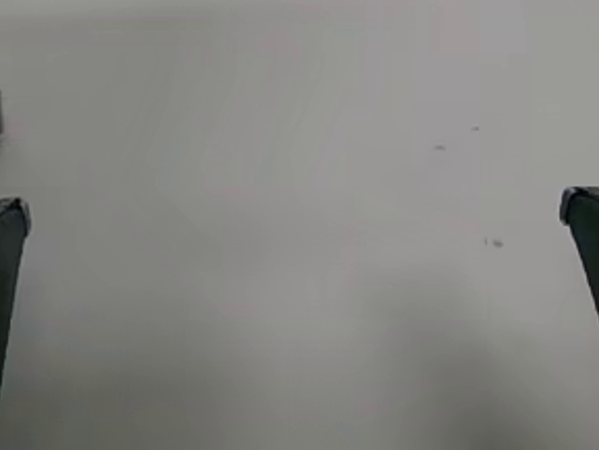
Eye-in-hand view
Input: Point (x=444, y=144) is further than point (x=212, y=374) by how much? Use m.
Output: About 0.046 metres further away.
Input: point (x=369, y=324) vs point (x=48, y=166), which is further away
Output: That would be point (x=48, y=166).
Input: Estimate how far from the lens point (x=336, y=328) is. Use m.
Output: Close to 0.145 metres.
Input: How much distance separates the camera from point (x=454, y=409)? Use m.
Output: The depth is 0.133 metres.
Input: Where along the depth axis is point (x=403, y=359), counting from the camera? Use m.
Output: Estimated at 0.140 metres.
